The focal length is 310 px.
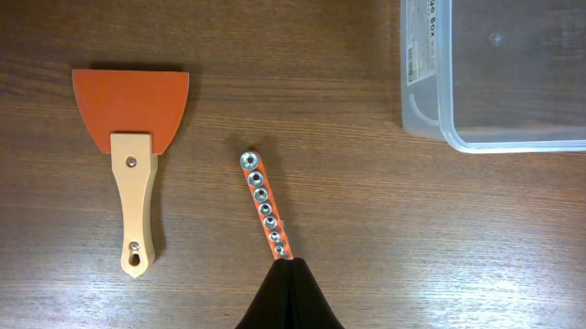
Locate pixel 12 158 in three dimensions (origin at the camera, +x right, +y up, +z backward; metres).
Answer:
(-0.256, 0.005, -0.275)

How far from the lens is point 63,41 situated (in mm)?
266

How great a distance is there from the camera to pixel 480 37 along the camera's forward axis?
27.2 cm

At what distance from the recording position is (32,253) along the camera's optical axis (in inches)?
11.21

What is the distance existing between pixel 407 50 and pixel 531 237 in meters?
0.22

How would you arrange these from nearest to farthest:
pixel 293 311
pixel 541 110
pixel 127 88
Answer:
pixel 293 311, pixel 127 88, pixel 541 110

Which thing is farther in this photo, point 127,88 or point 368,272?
point 368,272

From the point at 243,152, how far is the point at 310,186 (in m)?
0.07

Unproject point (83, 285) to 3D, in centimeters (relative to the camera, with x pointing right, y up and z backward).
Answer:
(-20.1, -11.6, -28.9)

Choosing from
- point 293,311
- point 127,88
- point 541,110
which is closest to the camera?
point 293,311

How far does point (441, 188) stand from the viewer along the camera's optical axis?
285mm

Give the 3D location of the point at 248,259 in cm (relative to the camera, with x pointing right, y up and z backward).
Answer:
(-4.2, -9.1, -28.9)

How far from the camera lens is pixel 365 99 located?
0.28 m

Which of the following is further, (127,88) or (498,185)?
(498,185)

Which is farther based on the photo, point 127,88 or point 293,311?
point 127,88

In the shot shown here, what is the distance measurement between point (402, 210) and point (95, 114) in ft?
0.94

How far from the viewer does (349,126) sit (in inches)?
10.93

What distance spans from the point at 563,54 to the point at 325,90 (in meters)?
0.22

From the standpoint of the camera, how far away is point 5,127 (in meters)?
0.27

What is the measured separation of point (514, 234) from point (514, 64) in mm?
159

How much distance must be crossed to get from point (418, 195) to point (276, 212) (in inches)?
5.26

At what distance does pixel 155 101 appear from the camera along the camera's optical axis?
0.26 m

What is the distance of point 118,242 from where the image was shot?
11.22 inches
